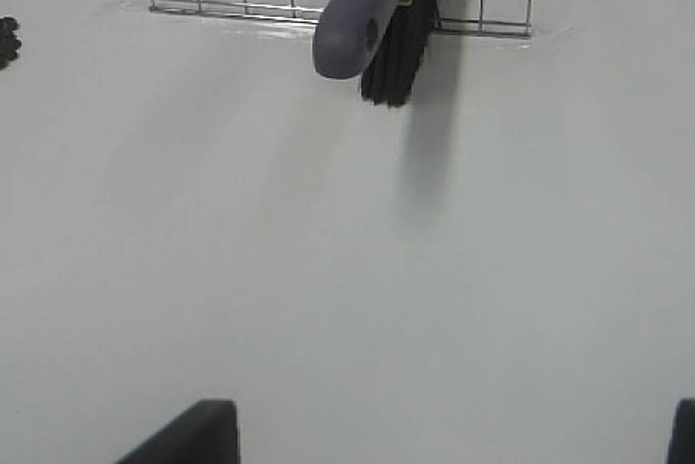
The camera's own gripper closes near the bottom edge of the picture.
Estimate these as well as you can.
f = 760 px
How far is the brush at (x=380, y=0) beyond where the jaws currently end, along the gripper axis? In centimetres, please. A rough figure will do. Approximately 31 centimetres.
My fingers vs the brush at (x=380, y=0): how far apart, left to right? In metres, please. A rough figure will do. I'd say 0.03 metres to the left.
